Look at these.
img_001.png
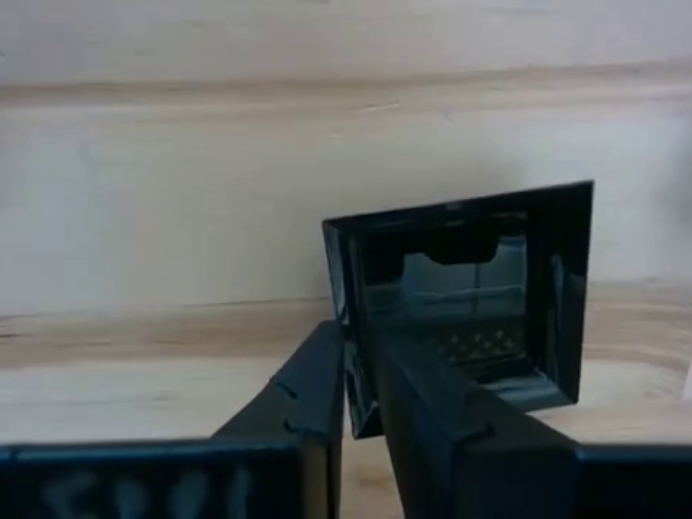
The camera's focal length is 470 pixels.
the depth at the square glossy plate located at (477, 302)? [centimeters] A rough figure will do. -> 12 cm.
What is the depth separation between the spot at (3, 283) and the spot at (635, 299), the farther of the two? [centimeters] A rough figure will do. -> 2 cm.
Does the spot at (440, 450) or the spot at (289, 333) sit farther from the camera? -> The spot at (289, 333).
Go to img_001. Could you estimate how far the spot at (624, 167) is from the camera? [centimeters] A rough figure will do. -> 12 cm.
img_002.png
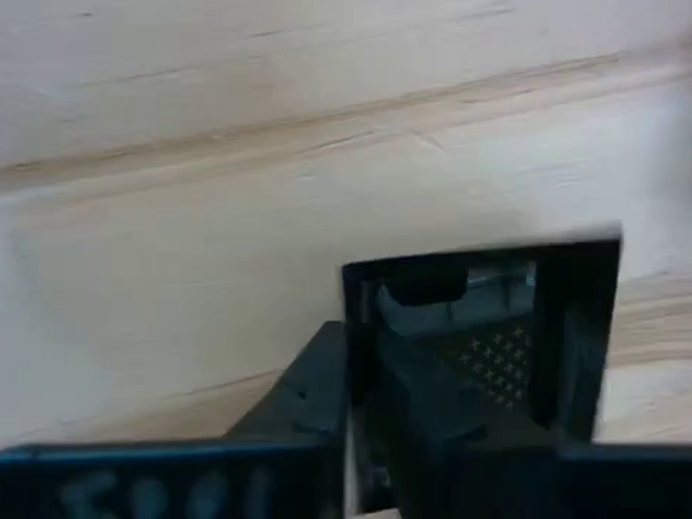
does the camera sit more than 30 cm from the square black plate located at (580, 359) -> No.
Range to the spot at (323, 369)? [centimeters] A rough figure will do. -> 8 cm.
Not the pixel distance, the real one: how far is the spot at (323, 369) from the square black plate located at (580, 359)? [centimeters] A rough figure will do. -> 8 cm.
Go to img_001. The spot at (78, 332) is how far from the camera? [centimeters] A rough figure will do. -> 12 cm.
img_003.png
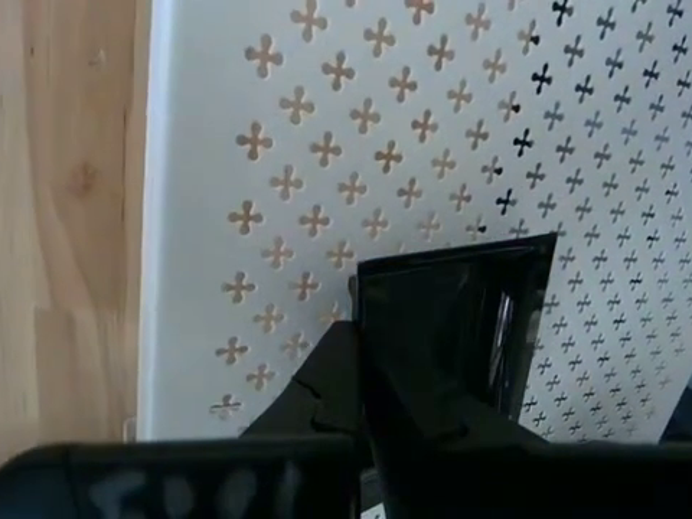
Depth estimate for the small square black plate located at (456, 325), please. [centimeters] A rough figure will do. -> 13 cm.
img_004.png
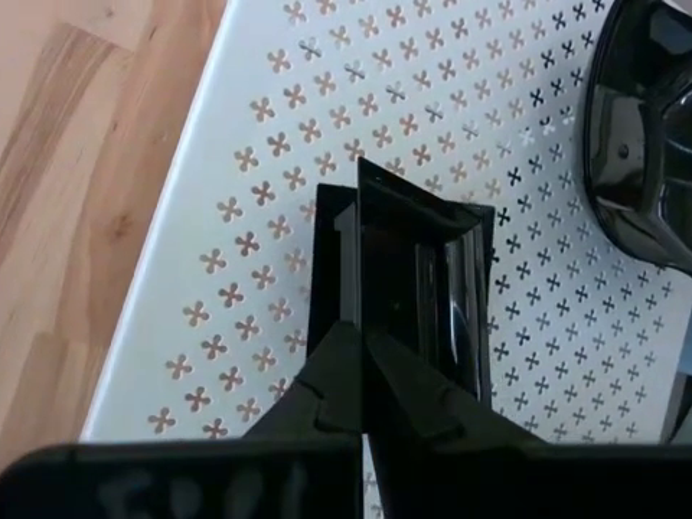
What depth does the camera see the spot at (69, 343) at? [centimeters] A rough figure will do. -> 25 cm.
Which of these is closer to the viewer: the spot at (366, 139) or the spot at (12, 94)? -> The spot at (366, 139).
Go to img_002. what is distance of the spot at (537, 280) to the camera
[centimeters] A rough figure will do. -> 11 cm.
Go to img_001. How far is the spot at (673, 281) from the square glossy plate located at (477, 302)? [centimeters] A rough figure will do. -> 6 cm.
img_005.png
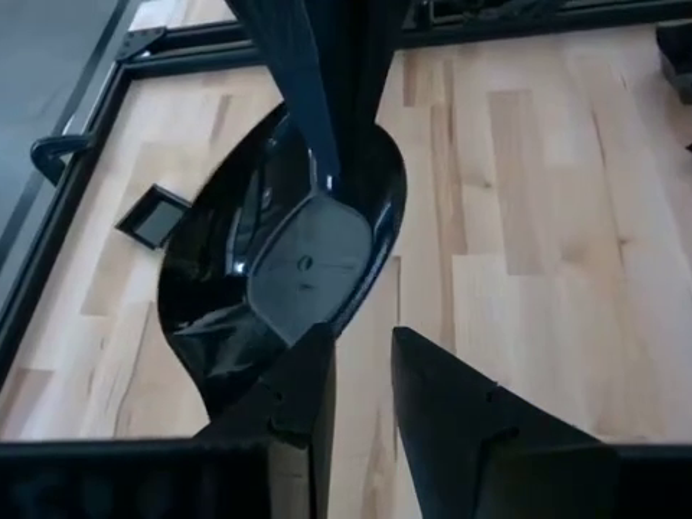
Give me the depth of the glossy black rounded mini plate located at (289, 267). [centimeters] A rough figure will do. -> 15 cm.
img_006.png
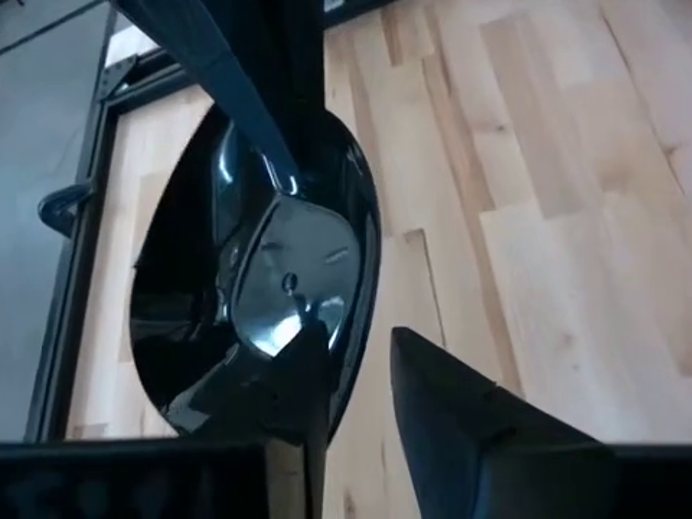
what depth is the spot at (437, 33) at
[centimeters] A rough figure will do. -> 46 cm.
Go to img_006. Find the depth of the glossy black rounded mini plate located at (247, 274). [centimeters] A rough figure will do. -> 13 cm.
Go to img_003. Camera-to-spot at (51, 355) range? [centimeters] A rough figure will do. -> 24 cm.
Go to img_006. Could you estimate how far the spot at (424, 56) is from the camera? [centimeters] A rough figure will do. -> 46 cm.
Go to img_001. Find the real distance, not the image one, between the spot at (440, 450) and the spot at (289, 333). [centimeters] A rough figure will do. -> 7 cm.
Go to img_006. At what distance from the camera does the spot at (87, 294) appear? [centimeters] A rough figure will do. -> 49 cm.
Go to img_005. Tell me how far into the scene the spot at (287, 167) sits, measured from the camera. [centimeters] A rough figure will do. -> 16 cm.
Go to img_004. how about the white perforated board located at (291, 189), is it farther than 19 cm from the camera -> No.
